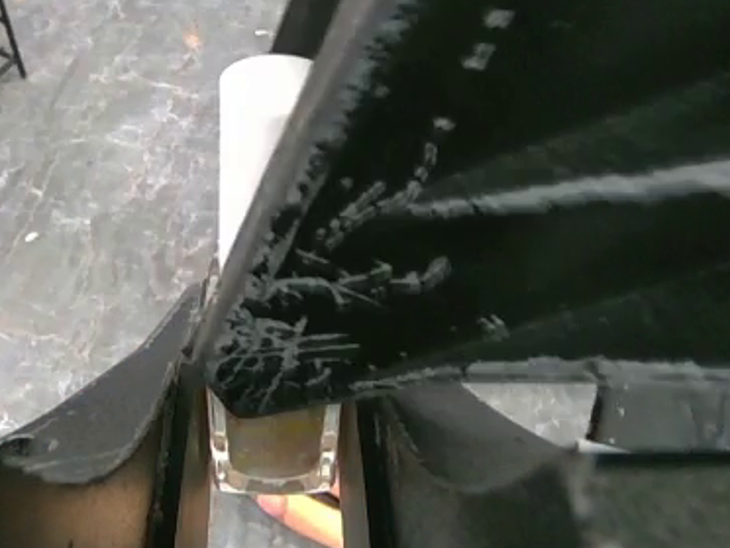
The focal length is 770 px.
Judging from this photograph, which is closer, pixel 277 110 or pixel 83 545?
pixel 83 545

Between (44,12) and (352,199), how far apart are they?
656 mm

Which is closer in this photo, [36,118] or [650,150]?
[650,150]

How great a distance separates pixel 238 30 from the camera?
0.63 metres

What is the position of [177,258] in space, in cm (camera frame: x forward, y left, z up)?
(47.9, 11.8, 1.0)

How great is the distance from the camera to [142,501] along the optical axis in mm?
64

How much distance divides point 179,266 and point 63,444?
1.342 feet

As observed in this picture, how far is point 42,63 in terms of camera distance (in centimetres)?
58.1

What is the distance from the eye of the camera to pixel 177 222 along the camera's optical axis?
49.6 cm

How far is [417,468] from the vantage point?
73mm

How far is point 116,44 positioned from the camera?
1.977 feet

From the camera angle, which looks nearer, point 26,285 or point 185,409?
point 185,409

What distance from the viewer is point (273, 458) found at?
0.12 meters

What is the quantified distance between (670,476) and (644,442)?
430 mm

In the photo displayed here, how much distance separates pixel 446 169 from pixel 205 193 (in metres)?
0.47

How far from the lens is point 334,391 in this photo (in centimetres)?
8.7

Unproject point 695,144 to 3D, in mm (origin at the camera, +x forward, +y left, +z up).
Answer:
(63, -26, 10)

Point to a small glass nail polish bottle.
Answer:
(273,440)
